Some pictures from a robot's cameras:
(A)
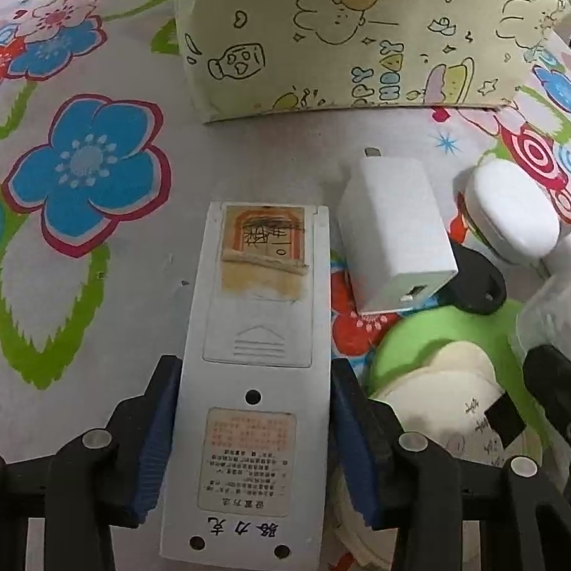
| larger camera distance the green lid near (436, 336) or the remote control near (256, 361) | green lid |
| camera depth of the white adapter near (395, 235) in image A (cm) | 11.6 |
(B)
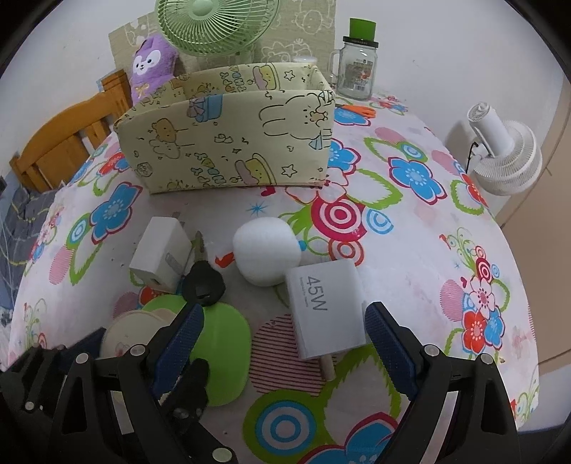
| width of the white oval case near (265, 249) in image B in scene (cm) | 4.6 |
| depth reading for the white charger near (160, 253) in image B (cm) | 13.0 |
